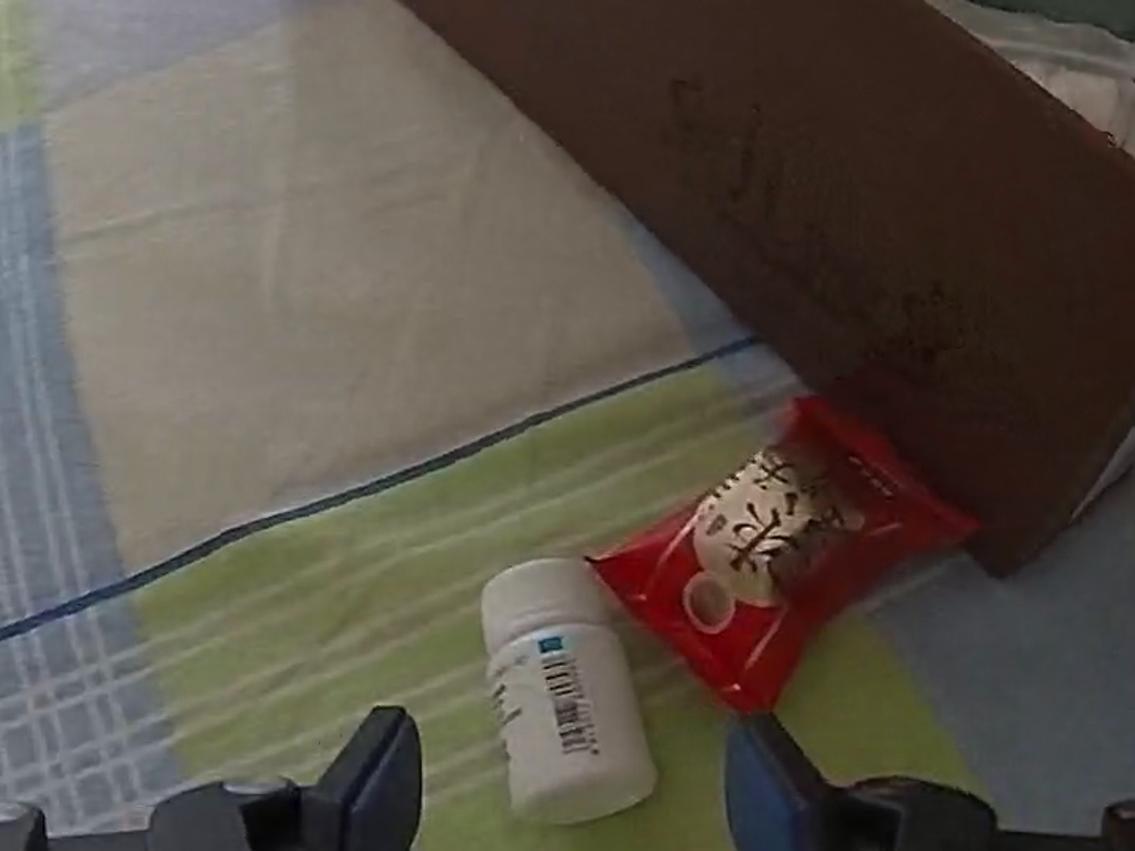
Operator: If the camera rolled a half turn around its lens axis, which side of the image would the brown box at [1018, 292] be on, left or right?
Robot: Left.
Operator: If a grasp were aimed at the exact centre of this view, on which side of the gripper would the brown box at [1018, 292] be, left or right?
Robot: Right.
